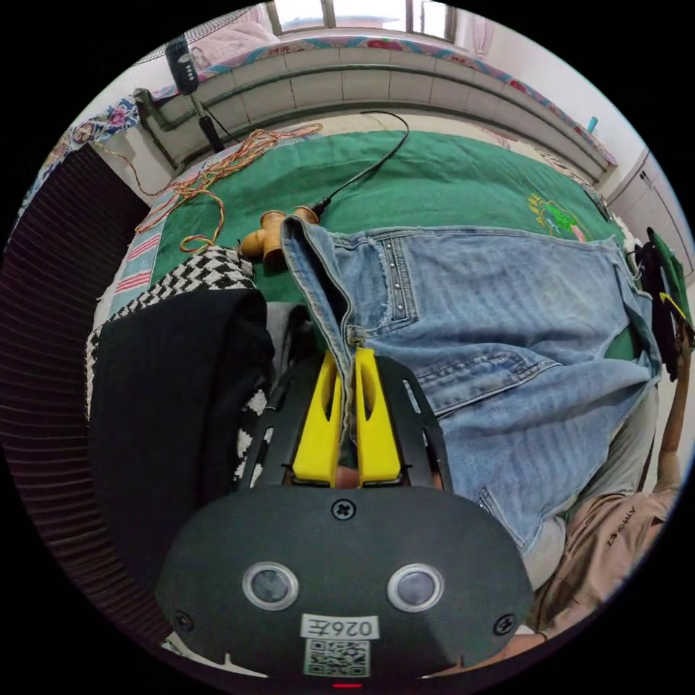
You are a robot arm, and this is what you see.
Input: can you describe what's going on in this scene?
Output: a black gripper with yellow jaws is at the edge of some clothing laid out on a bed with a green cover. there's dark fabric and a checked cloth to the left, plus a loose cord and a brown object with a black cable further back. someone in a brownish top is partly visible on the right, and there's a window at the far end.
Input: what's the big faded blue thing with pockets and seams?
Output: it's a piece of denim clothing that looks like a pair of jeans.
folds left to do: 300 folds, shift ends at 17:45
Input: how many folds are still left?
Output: 300 folds
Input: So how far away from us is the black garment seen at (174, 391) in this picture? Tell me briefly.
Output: Depth: 4.1 inches.
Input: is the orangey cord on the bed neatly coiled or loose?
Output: loose and tangled
